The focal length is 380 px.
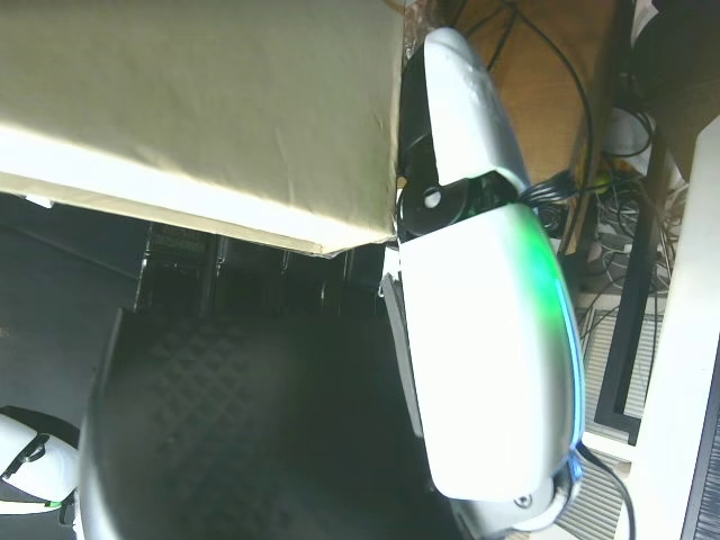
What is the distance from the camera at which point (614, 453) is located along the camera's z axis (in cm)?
64.5
